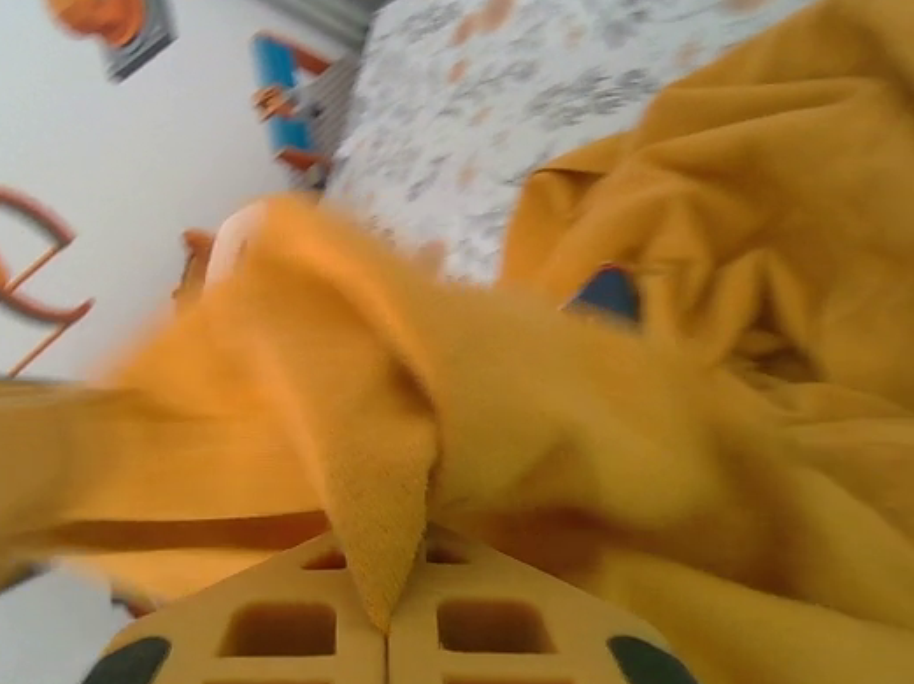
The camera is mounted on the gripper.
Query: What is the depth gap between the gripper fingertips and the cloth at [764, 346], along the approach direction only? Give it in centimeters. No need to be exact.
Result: I'd say 16 cm.
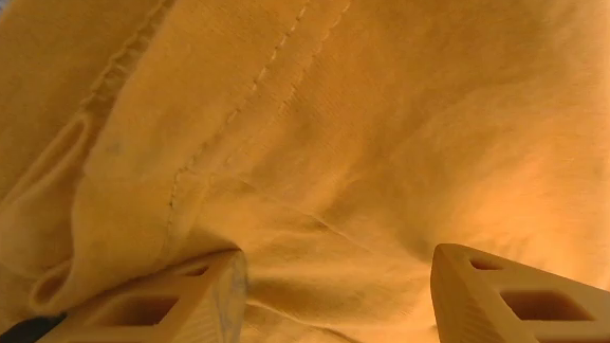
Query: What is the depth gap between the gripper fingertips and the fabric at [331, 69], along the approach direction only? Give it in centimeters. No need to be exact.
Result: I'd say 1 cm.
